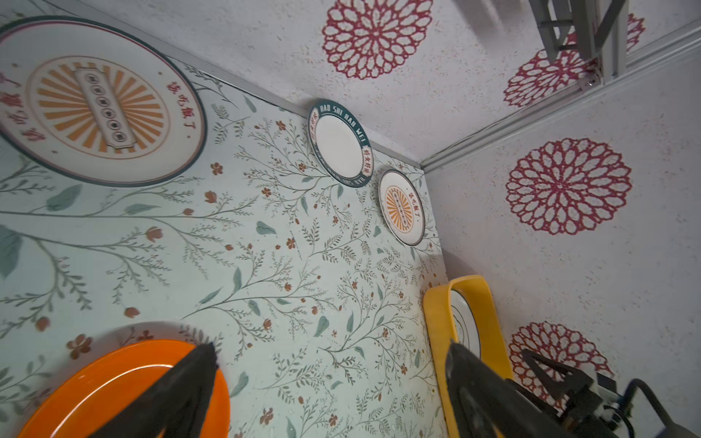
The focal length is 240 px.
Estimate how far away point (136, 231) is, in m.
0.256
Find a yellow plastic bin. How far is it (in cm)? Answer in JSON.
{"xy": [434, 297], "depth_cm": 52.4}
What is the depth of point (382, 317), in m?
0.460
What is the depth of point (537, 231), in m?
0.591
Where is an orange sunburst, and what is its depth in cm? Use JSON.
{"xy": [398, 201], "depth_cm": 59.9}
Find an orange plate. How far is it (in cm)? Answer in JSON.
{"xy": [96, 394], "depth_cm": 20.1}
